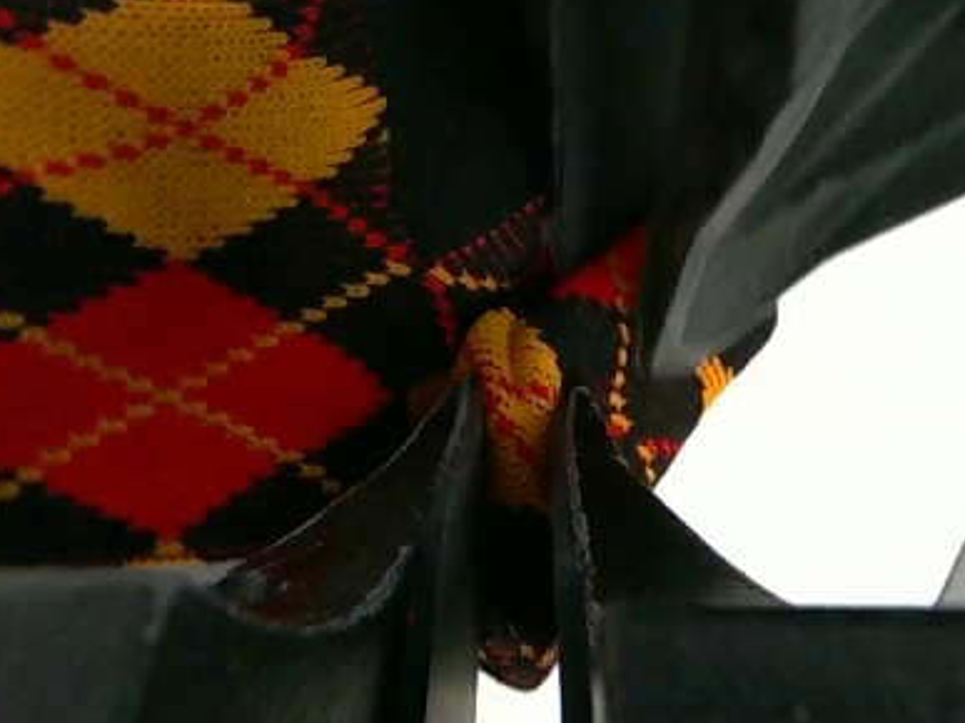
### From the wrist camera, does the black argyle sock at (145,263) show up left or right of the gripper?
Left.

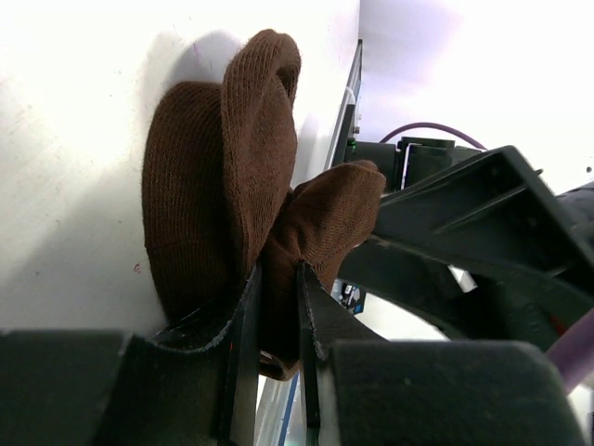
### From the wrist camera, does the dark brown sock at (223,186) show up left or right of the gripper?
Left.

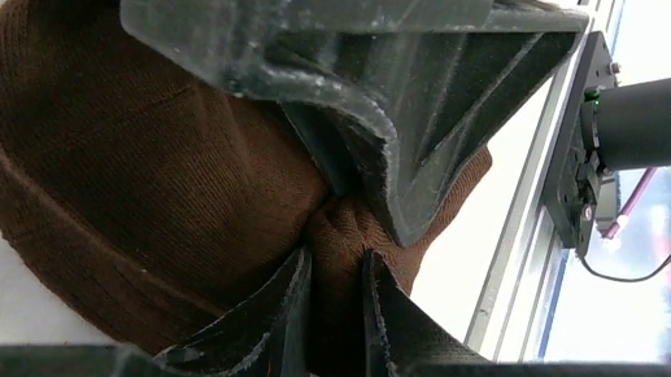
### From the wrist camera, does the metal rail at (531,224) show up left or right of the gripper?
Right.

